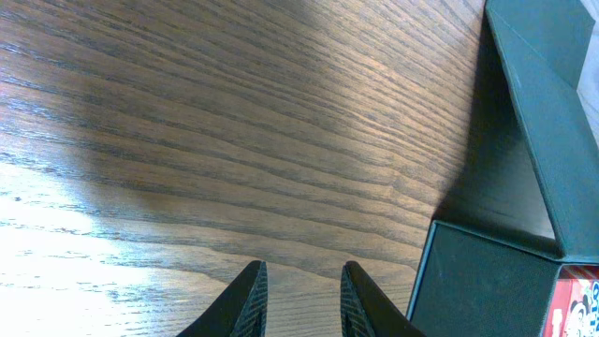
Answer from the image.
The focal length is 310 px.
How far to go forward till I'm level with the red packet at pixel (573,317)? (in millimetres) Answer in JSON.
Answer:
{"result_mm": 57}
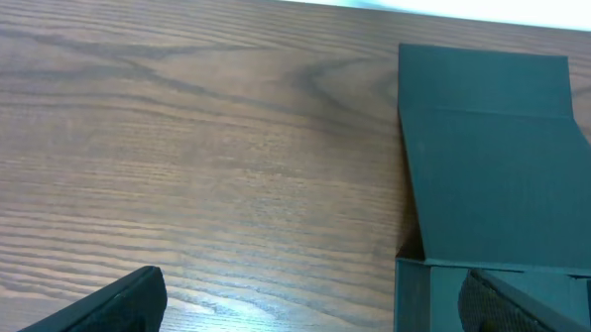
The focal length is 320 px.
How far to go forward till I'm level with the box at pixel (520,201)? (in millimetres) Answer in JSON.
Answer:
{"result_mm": 177}
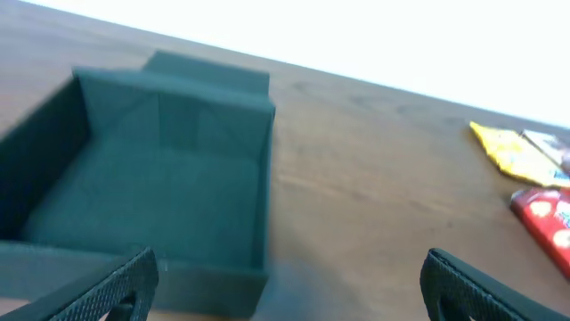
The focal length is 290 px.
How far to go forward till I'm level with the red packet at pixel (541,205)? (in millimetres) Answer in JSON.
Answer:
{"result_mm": 239}
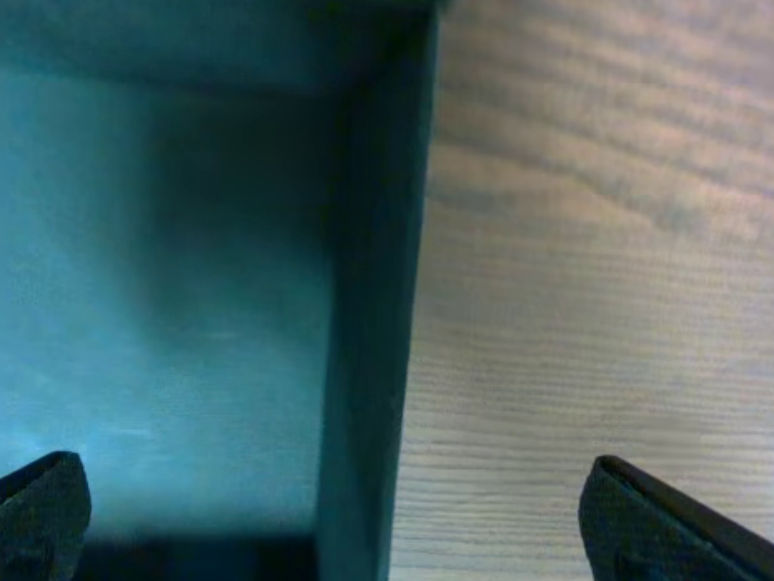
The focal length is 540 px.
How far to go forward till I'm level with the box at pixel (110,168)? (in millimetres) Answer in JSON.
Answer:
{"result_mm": 91}
